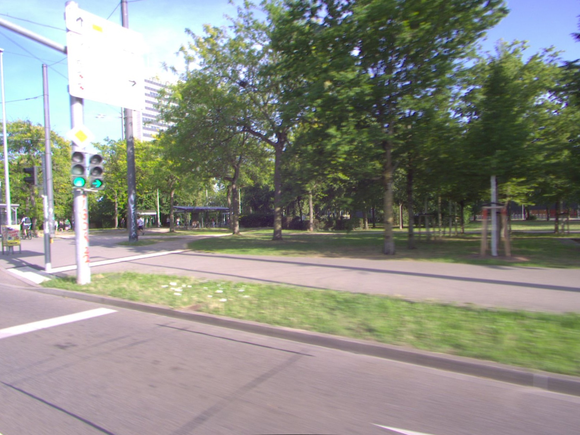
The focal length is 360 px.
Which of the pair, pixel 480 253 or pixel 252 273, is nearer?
pixel 252 273

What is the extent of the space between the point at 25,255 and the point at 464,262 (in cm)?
1633

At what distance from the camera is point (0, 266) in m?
12.3

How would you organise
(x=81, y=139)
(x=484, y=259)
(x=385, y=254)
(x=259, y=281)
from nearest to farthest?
1. (x=259, y=281)
2. (x=81, y=139)
3. (x=484, y=259)
4. (x=385, y=254)

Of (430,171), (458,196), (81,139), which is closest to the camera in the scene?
(81,139)

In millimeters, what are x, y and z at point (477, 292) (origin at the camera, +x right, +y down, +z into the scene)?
(3222, 1242, 6058)

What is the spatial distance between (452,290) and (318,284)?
250cm

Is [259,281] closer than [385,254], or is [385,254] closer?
[259,281]

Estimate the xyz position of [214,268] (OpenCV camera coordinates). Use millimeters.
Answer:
(-2090, 1366, 9906)

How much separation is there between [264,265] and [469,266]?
5.32 meters

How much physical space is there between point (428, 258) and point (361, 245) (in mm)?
5884

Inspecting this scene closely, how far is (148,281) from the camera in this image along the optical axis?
8.17 m

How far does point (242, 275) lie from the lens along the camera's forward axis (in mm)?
8594

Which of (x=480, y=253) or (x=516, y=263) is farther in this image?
(x=480, y=253)

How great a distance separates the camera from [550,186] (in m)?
22.2

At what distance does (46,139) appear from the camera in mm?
36448

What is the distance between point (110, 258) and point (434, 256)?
38.5 ft

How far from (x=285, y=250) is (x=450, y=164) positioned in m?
6.65

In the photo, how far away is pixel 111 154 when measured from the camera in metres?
42.5

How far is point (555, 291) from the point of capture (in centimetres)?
597

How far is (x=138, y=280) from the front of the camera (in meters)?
8.50

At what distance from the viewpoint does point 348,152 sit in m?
11.0

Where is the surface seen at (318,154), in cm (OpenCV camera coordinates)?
(110, -228, 1355)
